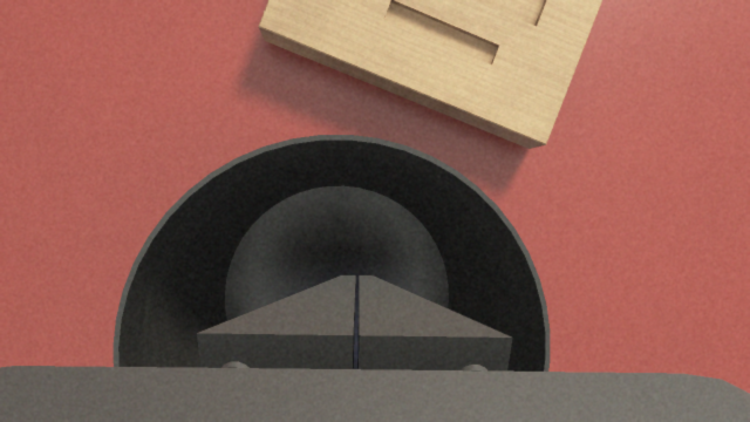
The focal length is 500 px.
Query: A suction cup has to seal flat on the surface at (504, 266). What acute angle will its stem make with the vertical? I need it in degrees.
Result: 87°.
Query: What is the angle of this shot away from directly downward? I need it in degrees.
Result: 5°.
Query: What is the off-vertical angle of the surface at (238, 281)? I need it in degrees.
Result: 90°.
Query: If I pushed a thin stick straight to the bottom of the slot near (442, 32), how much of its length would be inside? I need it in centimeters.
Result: 0.3 cm.
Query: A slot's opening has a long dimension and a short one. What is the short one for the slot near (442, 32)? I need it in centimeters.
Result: 0.9 cm.
